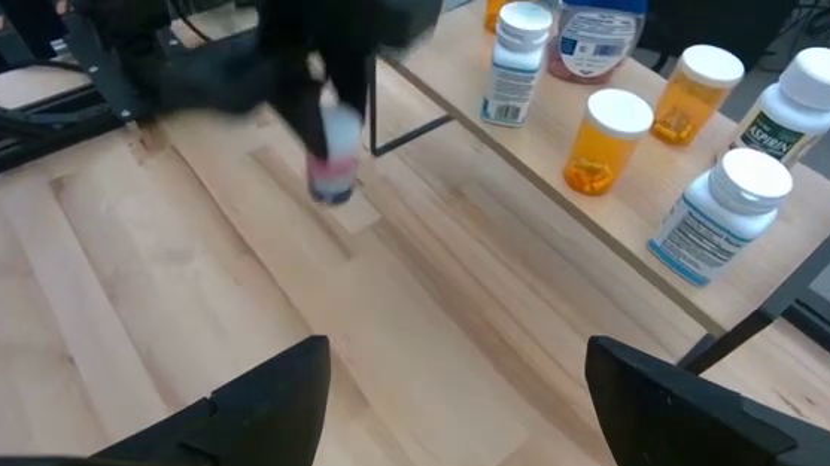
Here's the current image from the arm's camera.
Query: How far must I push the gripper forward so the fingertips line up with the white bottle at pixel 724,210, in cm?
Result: 18.3 centimeters
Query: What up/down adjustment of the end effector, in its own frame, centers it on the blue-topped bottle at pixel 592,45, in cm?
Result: 9.3 centimeters up
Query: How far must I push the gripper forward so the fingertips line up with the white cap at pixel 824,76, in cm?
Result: 24.2 centimeters
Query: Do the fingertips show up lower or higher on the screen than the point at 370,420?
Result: higher
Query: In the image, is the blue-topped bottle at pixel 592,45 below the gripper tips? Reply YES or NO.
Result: NO
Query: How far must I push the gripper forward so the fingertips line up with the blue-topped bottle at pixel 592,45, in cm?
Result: 36.1 centimeters
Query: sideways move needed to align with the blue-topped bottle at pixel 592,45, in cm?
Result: 13.9 centimeters to the right
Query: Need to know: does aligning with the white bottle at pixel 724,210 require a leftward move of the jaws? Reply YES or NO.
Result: NO
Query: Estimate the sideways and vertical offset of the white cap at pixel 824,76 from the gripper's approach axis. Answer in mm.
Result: 255 millimeters to the right and 65 millimeters up
